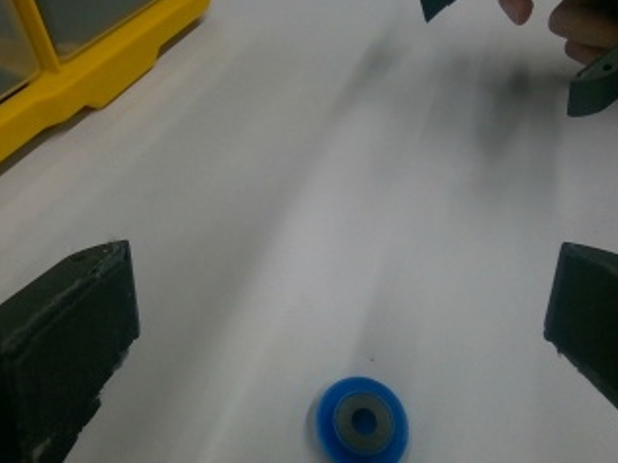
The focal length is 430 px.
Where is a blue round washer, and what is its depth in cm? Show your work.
Pixel: (362, 428)
Edges: (315, 420), (405, 420)
Size in pixels = 405 - 315 = 90 px
Actual size ~ 2.9 cm
Depth = focal length * actual size / size in pixels = 430 * 2.9 / 90 = 13.9 cm
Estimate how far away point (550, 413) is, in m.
0.148
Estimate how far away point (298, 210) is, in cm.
19.8
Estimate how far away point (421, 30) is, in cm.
31.9
